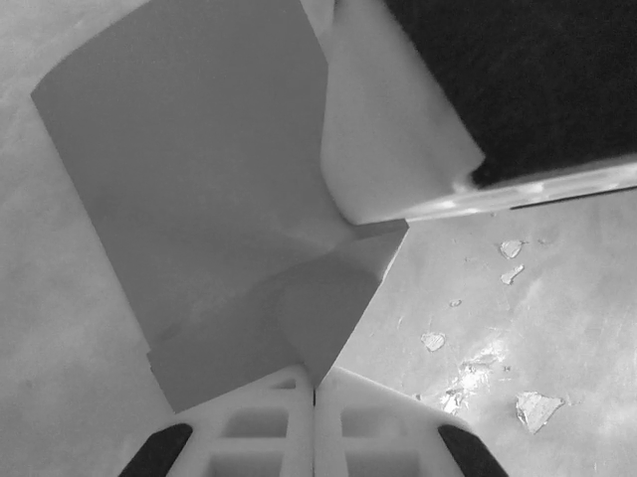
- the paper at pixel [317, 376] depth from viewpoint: 0.083 m
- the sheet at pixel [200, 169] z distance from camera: 0.140 m
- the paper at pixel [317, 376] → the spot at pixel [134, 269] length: 0.080 m
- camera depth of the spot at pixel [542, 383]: 0.138 m
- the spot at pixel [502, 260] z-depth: 0.146 m
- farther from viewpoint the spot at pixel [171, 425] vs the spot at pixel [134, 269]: the spot at pixel [134, 269]
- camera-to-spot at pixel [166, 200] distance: 0.136 m
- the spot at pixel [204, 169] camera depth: 0.140 m
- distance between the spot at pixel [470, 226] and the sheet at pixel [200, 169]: 0.102 m
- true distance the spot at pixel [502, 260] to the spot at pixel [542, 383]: 0.045 m
